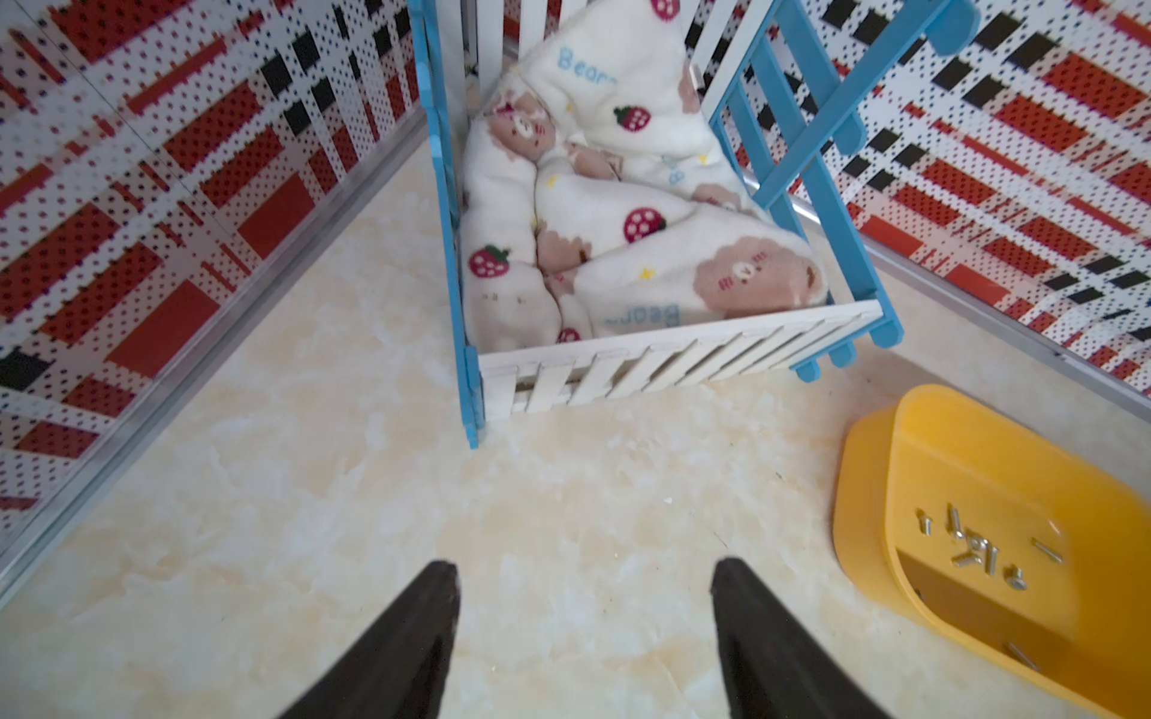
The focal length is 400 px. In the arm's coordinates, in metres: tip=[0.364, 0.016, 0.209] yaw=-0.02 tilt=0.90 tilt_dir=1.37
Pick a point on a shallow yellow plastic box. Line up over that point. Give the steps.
Shallow yellow plastic box: at (933, 453)
Where the gripper would land: (516, 557)
Offset right in the picture: about 0.362 m
Offset up in the picture: about 0.075 m
Picture right, in the arm's axes = (cos(yaw), sin(yaw)) = (cos(-0.02), sin(-0.02)) = (1.000, -0.020)
Picture up, in the arm's axes = (-sin(yaw), cos(yaw)) = (0.020, 1.000)
Move = offset right * picture right + offset up * picture up = 0.362 * (1.000, -0.020) + 0.075 * (0.020, 1.000) = (0.363, 0.068) m
New position = tip + move = (0.364, 0.016) + (0.363, 0.068) = (0.727, 0.084) m
Distance to move = sqrt(0.363^2 + 0.068^2) = 0.369 m
Lined up already (within 0.02 m)? 0.369 >= 0.02, so no
